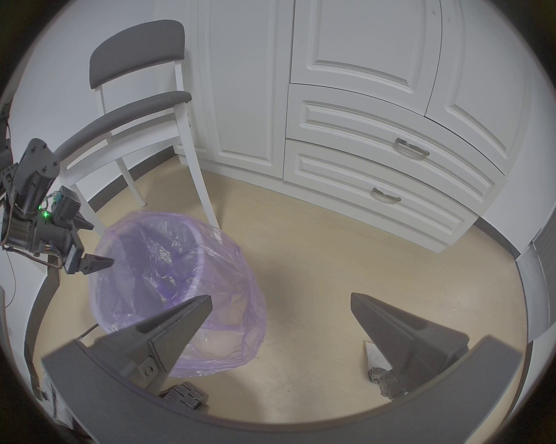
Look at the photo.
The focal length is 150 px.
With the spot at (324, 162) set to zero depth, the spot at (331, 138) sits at -7.1 centimeters.
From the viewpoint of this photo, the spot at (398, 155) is 35.1 centimeters away.
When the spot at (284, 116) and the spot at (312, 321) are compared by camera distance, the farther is the spot at (284, 116).
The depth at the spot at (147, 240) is 23.8 centimeters.
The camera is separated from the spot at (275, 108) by 43.4 centimeters.
